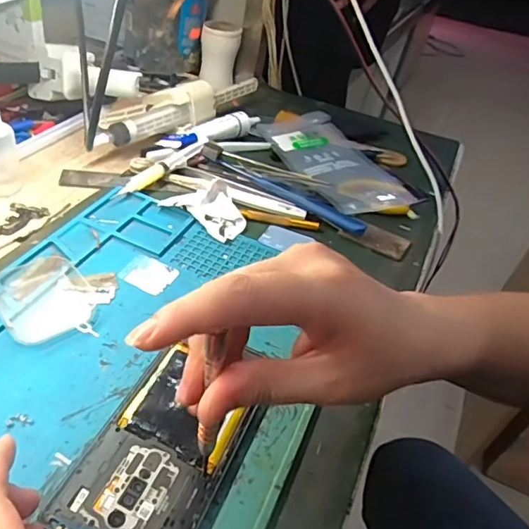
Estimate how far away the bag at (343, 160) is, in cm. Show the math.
Edge pixels: (257, 126), (417, 201)
Physical span ≈ 19.9 cm
Apparent span = √((417 − 257)² + (201 − 126)²) = 177 px
Focal length ≈ 500 px
Depth = focal length × physical span ÷ apparent span = 500 × 19.9 ÷ 177 = 56.2 cm
